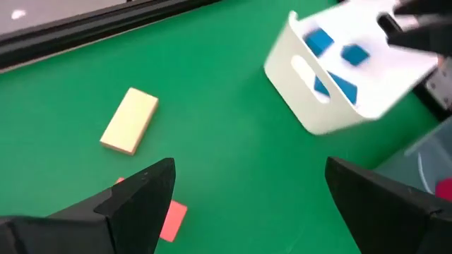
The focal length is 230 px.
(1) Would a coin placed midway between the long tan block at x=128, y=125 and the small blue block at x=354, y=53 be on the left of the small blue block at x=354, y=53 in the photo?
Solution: yes
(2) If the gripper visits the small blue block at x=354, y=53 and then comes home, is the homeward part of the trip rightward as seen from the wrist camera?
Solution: no
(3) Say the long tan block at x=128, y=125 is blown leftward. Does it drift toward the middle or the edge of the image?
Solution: the edge
